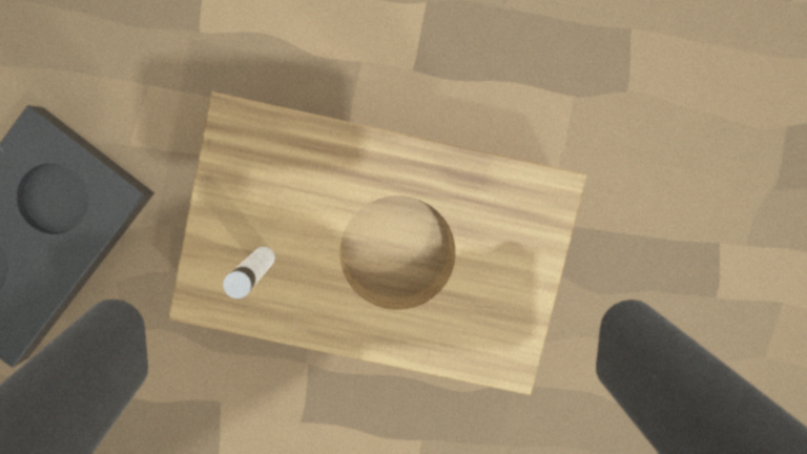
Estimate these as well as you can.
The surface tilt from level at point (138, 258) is 0°.
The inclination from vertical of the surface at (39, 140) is 90°.
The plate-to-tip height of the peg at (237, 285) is 3.6 cm.
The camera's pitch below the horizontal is 81°.
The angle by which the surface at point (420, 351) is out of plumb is 90°.
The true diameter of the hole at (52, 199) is 2.6 cm.
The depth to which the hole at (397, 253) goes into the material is 1.5 cm.
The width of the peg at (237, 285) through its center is 0.7 cm.
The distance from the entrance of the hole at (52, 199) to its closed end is 0.4 cm.
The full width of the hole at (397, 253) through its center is 3.8 cm.
